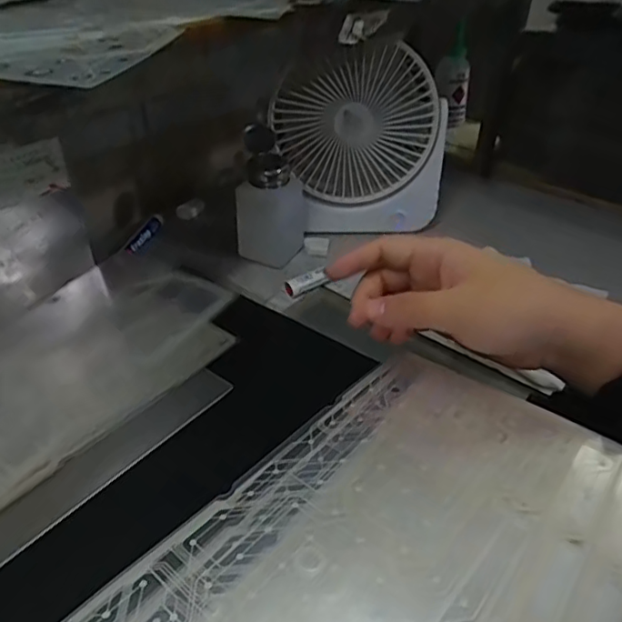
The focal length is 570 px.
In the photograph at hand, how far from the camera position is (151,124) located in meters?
0.65

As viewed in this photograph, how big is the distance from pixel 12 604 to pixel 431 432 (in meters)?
0.44

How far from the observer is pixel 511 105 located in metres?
0.76

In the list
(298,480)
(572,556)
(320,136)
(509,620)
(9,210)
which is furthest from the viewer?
(320,136)

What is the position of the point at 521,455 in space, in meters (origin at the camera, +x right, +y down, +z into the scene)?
(0.115, 0.079, 0.311)

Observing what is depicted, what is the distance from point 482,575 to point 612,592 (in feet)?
0.19

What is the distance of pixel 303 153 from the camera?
0.64 metres

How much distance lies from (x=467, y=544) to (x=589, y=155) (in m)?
0.60

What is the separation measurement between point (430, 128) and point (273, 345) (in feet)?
0.88

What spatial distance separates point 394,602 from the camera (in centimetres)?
24.6

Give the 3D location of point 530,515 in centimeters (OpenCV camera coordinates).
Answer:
(10.9, 10.2, 28.3)

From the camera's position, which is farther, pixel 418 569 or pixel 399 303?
pixel 399 303

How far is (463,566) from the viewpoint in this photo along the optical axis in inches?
10.20

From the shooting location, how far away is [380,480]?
301 mm

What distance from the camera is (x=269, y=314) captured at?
0.53m

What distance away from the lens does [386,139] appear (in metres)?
0.58

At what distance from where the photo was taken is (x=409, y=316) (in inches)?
13.40

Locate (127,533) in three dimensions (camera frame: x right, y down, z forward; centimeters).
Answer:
(-18.5, 22.5, 57.5)

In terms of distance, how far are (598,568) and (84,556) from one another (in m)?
0.48

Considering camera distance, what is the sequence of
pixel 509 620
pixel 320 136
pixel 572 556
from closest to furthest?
pixel 509 620, pixel 572 556, pixel 320 136

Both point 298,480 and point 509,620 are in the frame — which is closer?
point 509,620

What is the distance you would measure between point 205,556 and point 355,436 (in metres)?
0.11

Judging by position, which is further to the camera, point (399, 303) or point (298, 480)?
point (399, 303)
